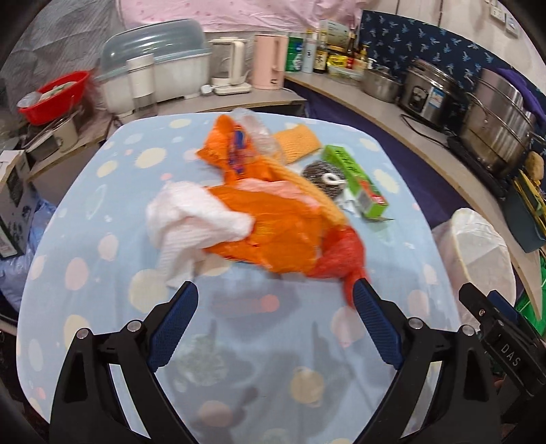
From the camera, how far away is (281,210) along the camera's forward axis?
180 mm

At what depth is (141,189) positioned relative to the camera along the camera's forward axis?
27.1 centimetres

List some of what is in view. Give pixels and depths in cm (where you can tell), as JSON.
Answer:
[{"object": "blue dotted tablecloth", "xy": [102, 273], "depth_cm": 18.2}, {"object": "pink kettle", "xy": [270, 61], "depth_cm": 63.0}, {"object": "red basin", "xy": [57, 95]}, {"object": "dish box", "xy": [153, 71], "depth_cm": 40.8}]

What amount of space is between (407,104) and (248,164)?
0.80 metres

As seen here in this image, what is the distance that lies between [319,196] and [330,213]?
0.02 metres

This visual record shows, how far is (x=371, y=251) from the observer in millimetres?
253

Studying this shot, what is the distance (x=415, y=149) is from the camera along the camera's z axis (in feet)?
1.42

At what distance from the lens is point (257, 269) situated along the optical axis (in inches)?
8.68

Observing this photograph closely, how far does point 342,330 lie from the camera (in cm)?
18.7

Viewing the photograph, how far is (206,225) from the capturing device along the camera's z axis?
168mm

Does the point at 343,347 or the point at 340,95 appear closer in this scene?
the point at 343,347

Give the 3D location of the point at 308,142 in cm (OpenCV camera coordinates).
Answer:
(6.1, -14.1, 35.2)

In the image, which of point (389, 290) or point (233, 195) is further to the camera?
point (389, 290)

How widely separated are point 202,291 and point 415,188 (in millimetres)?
646

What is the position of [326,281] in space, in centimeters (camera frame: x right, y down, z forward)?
(5.8, 6.5, 22.0)

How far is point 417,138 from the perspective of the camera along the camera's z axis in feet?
1.58

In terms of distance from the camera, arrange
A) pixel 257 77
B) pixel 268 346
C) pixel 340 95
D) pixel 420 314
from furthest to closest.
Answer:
pixel 257 77 > pixel 340 95 > pixel 420 314 > pixel 268 346

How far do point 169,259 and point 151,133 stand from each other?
35.6 cm
